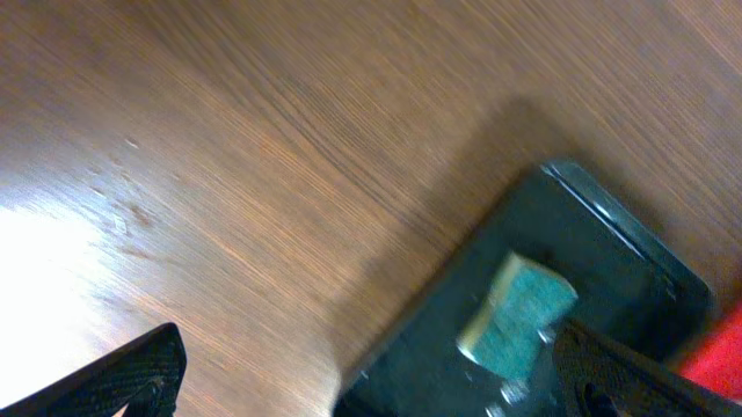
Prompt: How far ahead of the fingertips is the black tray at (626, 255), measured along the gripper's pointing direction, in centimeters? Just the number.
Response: 19.8

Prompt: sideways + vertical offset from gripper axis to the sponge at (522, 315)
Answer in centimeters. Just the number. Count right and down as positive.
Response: 12.0, 13.7

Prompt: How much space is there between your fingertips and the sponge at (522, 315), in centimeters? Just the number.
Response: 24.4

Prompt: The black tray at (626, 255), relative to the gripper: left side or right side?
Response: right

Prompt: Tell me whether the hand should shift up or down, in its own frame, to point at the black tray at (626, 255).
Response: down

